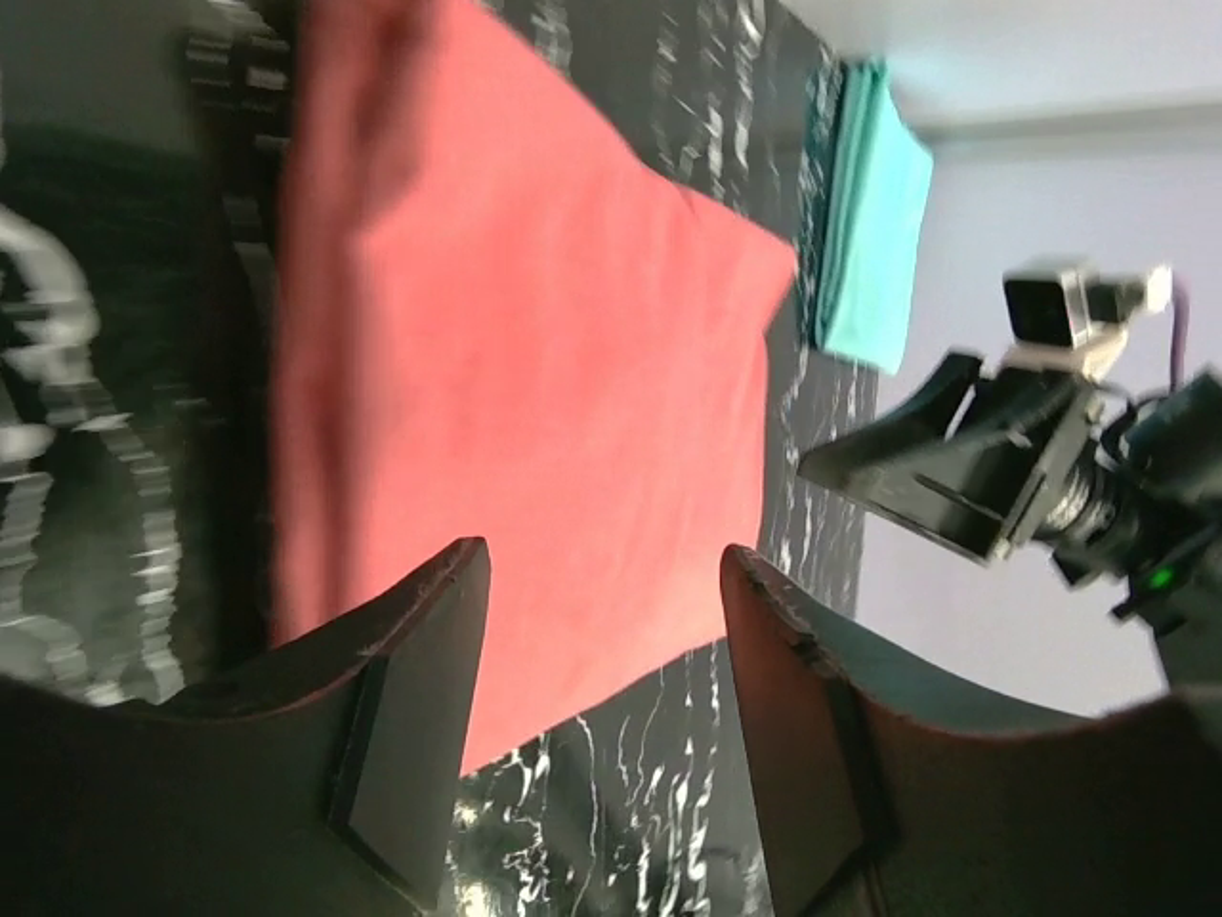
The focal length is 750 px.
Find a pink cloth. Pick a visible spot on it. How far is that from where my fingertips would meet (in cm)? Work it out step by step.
Where the fingertips would meet: at (604, 562), depth ≈ 14.9 cm
Pink cloth: at (524, 362), depth ≈ 20.0 cm
Ahead = object depth - fingertip depth = 20.0 - 14.9 = 5.1 cm
Right of the fingertips ≈ -2.2 cm
Down from the fingertips ≈ -4.7 cm
Distance = √(ahead² + right² + down²) = √(5.1² + (-2.2)² + (-4.7)²) = 7.3 cm
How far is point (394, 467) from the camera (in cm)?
17.1
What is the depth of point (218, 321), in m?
0.162
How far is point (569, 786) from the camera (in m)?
0.327
